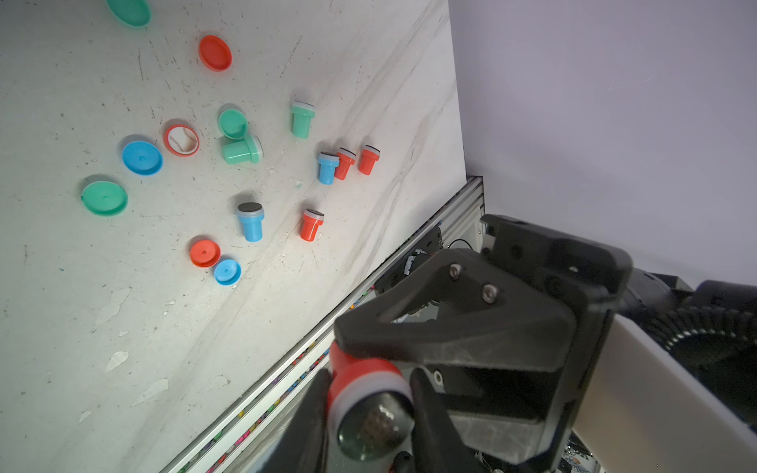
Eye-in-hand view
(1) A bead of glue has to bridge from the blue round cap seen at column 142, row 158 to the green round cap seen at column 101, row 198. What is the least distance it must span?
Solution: 1.5 centimetres
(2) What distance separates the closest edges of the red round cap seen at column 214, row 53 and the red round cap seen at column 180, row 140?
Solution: 5.7 centimetres
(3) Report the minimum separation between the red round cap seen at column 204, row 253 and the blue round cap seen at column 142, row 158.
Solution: 6.8 centimetres
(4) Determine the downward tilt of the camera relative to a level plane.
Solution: 43°
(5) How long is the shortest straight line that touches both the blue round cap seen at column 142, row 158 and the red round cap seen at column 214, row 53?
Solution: 8.5 centimetres
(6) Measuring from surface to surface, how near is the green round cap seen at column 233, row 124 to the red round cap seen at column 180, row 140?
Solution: 2.4 centimetres
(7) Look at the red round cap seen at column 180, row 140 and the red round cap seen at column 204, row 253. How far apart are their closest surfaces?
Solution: 7.7 centimetres
